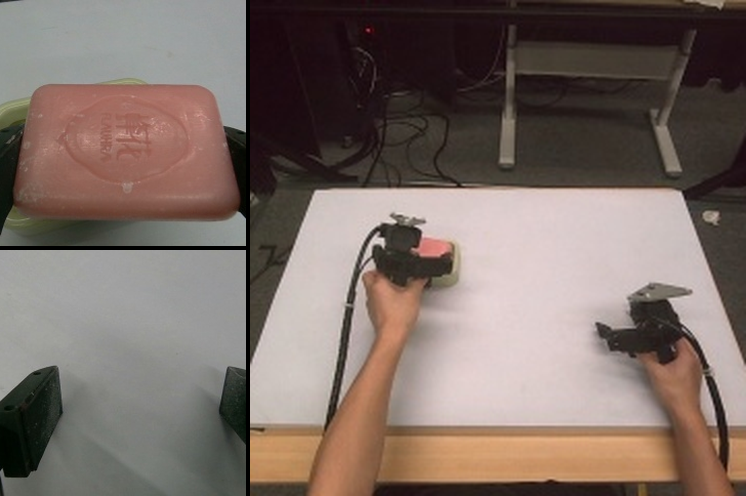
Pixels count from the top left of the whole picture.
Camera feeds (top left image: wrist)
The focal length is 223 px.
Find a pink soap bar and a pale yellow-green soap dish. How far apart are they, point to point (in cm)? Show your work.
Pink soap bar: at (125, 151), depth ≈ 7.6 cm
Pale yellow-green soap dish: at (2, 116), depth ≈ 15.1 cm
Gap across the image ≈ 7.5 cm
Depth gap = 15.1 - 7.6 = 7.5 cm
Total distance = sqrt(gap across the image^2 + depth gap^2) = sqrt(7.5^2 + 7.5^2) = 10.6 cm
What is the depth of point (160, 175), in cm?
7.2
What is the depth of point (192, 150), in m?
0.076
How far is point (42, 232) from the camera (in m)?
0.140
